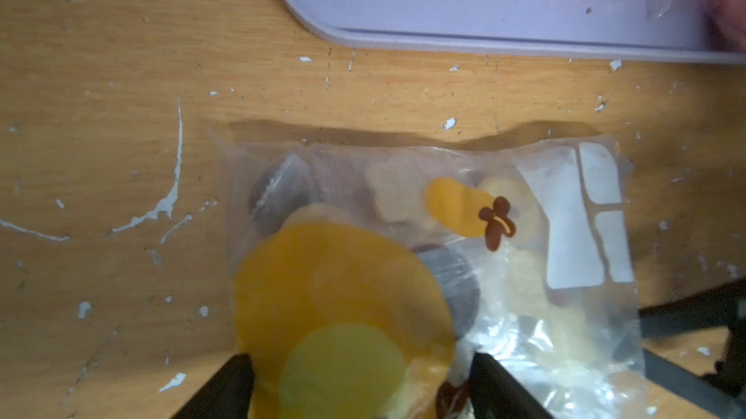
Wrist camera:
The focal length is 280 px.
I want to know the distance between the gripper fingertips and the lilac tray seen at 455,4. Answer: About 15.3 cm from the lilac tray seen at 455,4.
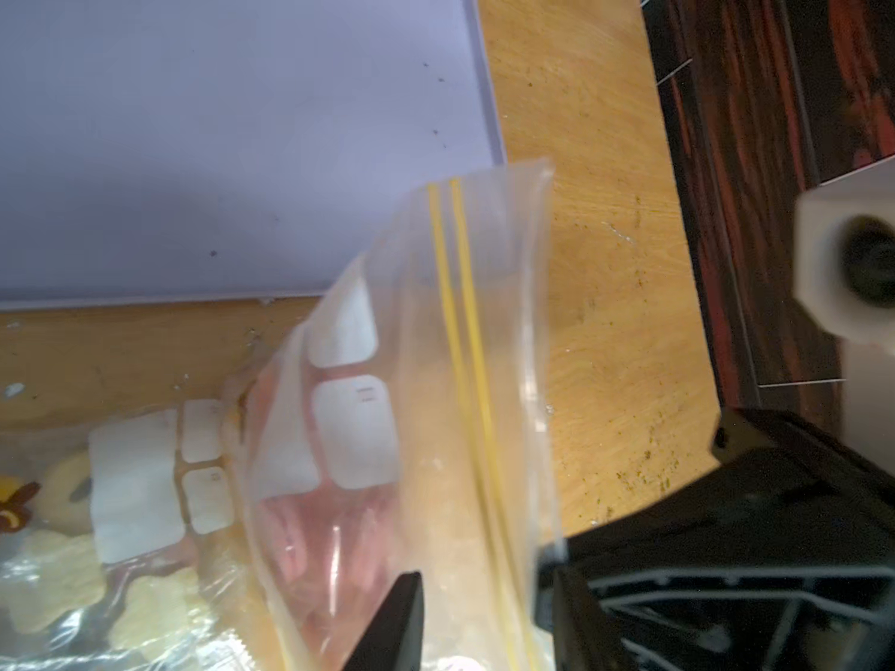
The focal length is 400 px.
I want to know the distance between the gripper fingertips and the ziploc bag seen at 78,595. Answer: About 15.5 cm from the ziploc bag seen at 78,595.
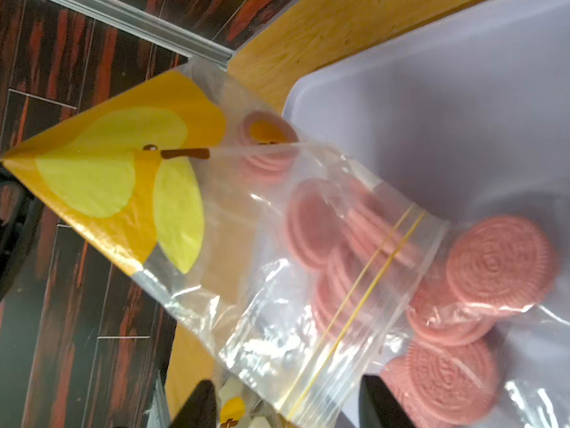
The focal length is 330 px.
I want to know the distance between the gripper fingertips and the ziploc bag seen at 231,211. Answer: About 8.5 cm from the ziploc bag seen at 231,211.
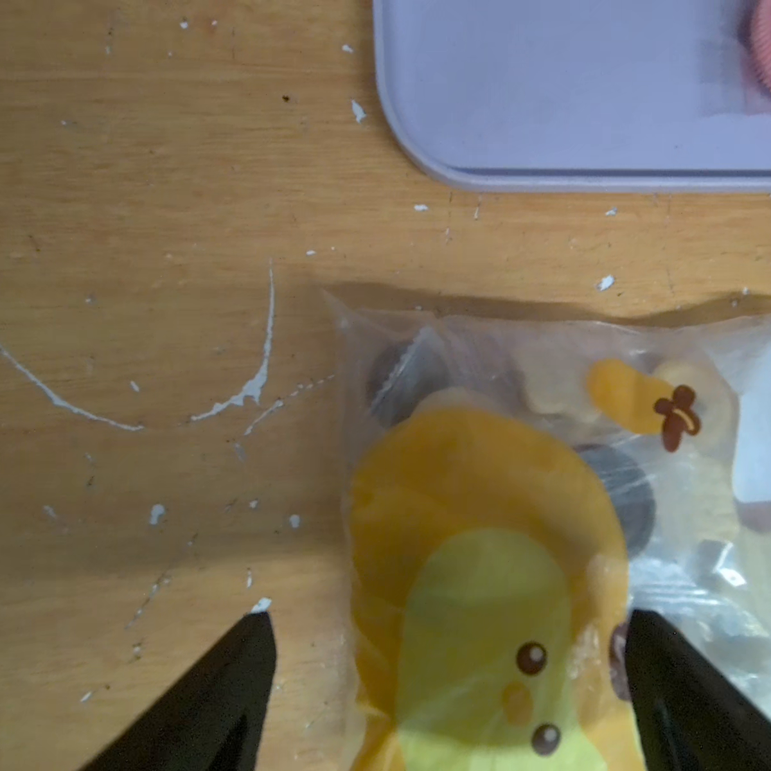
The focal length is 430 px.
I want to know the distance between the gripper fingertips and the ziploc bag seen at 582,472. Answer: About 5.1 cm from the ziploc bag seen at 582,472.
